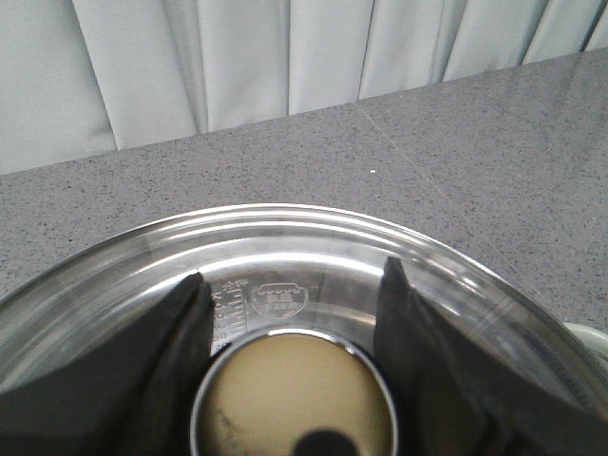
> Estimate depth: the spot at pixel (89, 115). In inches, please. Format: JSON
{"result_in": 17.2}
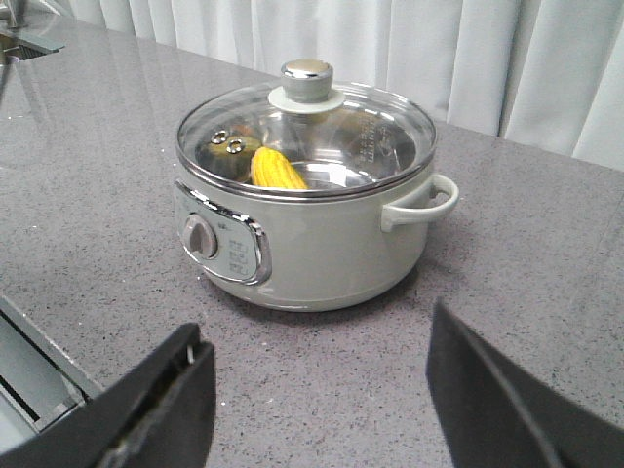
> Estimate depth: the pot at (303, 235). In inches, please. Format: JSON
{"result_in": 14.4}
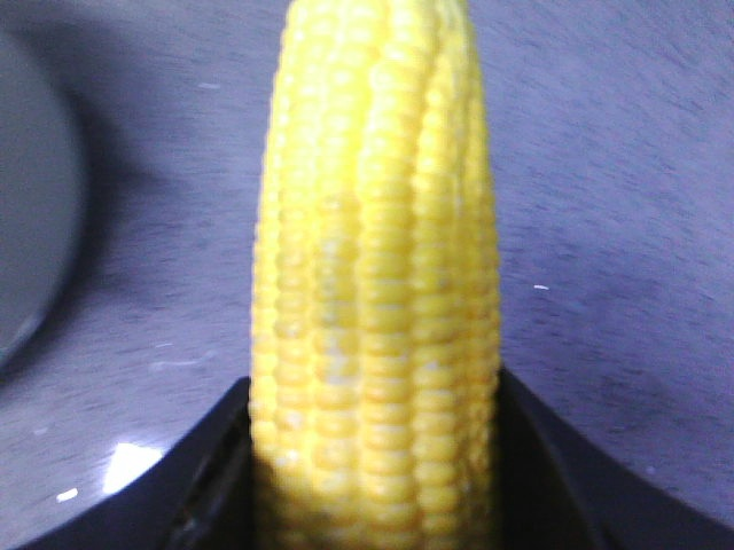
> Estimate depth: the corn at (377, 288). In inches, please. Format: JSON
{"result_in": 3.3}
